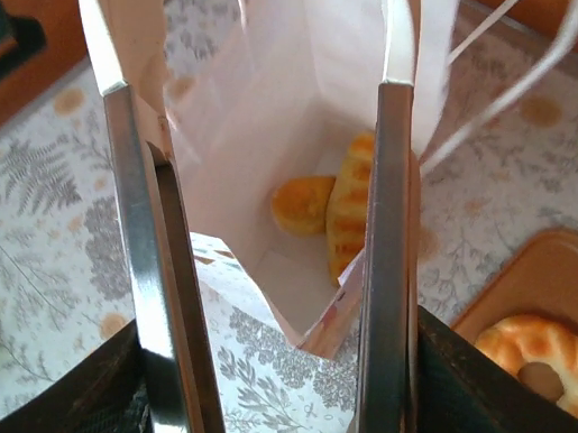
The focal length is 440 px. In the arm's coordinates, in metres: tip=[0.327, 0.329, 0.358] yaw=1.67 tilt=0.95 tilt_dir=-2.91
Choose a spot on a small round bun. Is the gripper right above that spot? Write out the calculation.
Small round bun: pixel (301, 203)
Going straight down, the gripper lands at: (351, 384)
Offset right in the image ≈ -0.030 m
Offset up in the image ≈ 0.154 m
Image right, in the arm's axes = (cos(yaw), sin(yaw)) = (cos(1.67), sin(1.67)) = (-0.099, 0.995)
Image up, in the arm's axes = (-sin(yaw), cos(yaw)) = (-0.995, -0.099)
Move = offset right * image right + offset up * image up = -0.030 * (-0.099, 0.995) + 0.154 * (-0.995, -0.099) = (-0.150, -0.045) m
New position = tip + move = (0.327, 0.329) + (-0.150, -0.045) = (0.177, 0.284) m
Distance to move = sqrt((-0.150)^2 + (-0.045)^2) = 0.157 m
Lined up (within 0.02 m)? 0.157 >= 0.02, so no
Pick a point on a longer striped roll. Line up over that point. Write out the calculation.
Longer striped roll: pixel (351, 203)
Going straight down, the gripper lands at: (351, 384)
Offset right in the image ≈ 0.016 m
Offset up in the image ≈ 0.144 m
Image right, in the arm's axes = (cos(yaw), sin(yaw)) = (cos(1.67), sin(1.67)) = (-0.099, 0.995)
Image up, in the arm's axes = (-sin(yaw), cos(yaw)) = (-0.995, -0.099)
Move = offset right * image right + offset up * image up = 0.016 * (-0.099, 0.995) + 0.144 * (-0.995, -0.099) = (-0.145, 0.002) m
New position = tip + move = (0.327, 0.329) + (-0.145, 0.002) = (0.182, 0.331) m
Distance to move = sqrt((-0.145)^2 + 0.002^2) = 0.145 m
Already lined up (within 0.02 m)? 0.145 >= 0.02, so no
